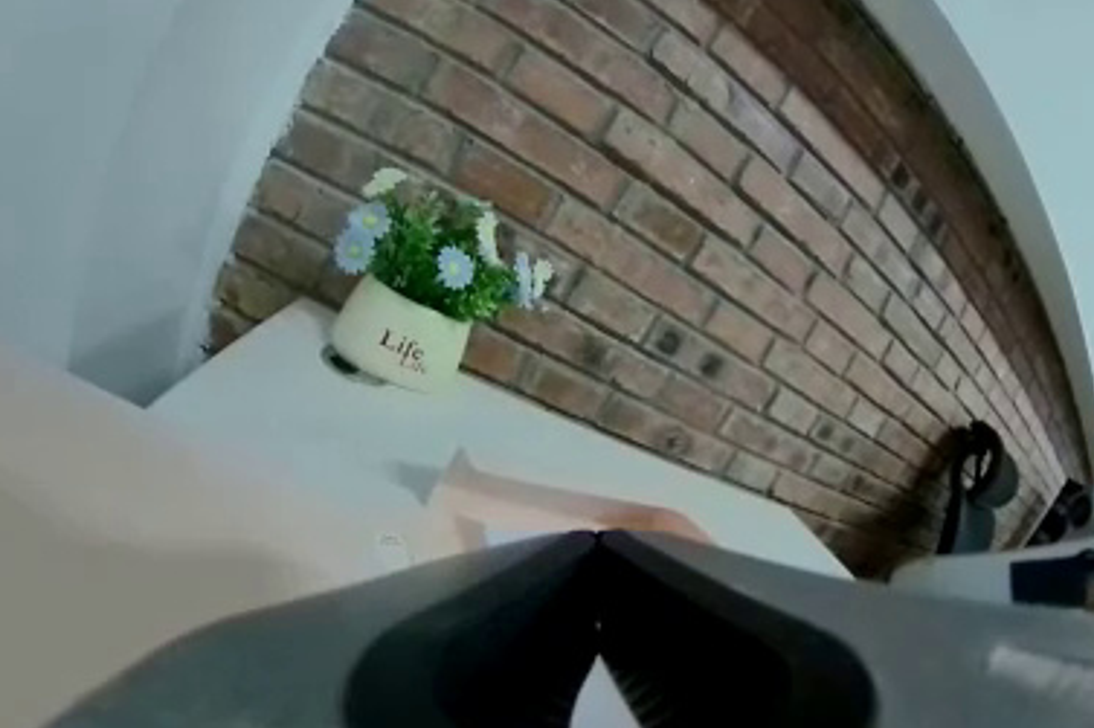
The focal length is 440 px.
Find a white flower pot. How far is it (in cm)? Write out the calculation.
Location: (401, 343)
Opposite edges: (340, 311), (456, 366)
Size in the image = √((456 − 340)² + (366 − 311)²) = 128 px
Actual size ≈ 11.5 cm
Depth = focal length × actual size ÷ size in the image = 440 × 11.5 ÷ 128 = 39.5 cm
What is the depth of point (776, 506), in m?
0.652
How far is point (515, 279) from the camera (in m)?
0.355
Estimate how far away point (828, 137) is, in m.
0.533
